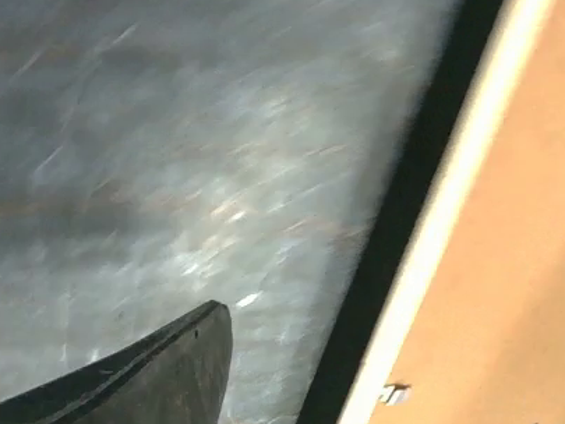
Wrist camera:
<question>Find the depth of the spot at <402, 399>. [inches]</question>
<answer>around 10.2 inches</answer>
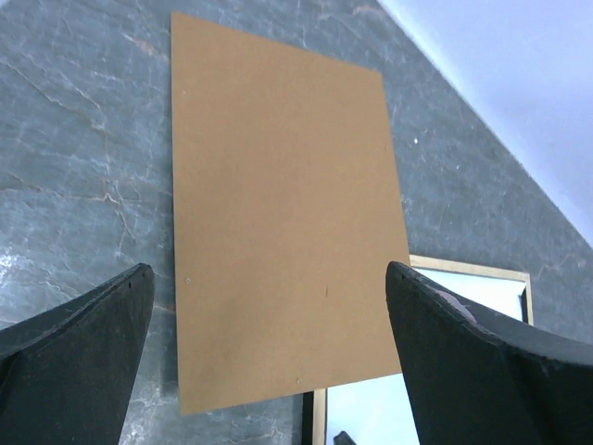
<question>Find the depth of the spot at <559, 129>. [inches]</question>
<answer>around 27.7 inches</answer>
